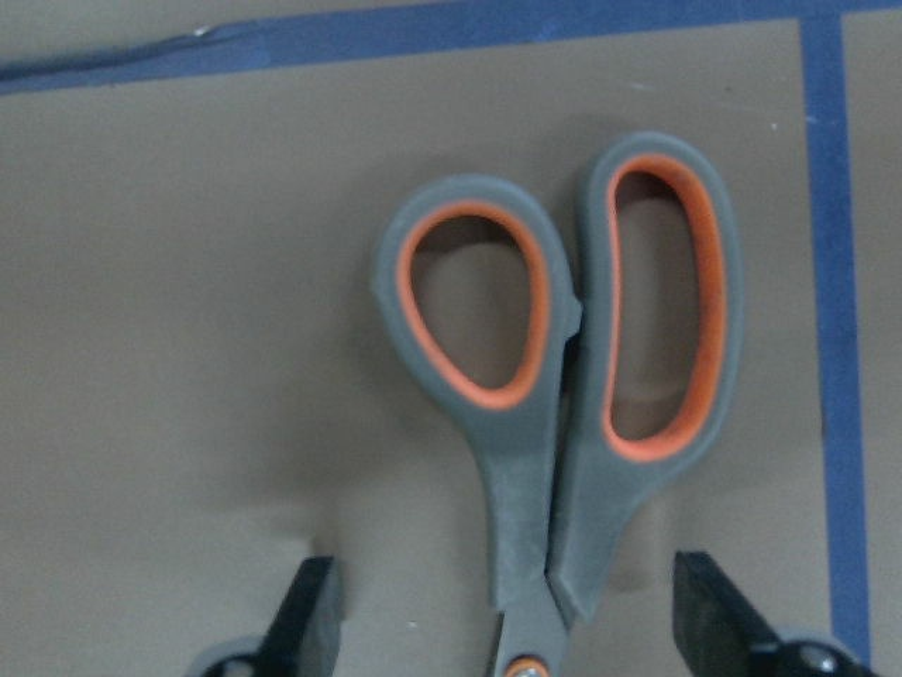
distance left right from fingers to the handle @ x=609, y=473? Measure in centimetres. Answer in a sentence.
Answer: Measured sideways from the fingers, the position of the handle @ x=609, y=473 is 2.1 cm to the right.
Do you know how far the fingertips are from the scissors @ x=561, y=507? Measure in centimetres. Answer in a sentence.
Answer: Distance from the claw tips to the scissors @ x=561, y=507 is estimated at 3.2 cm.
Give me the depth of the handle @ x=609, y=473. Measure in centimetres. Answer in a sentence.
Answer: The depth of the handle @ x=609, y=473 is 13.8 cm.
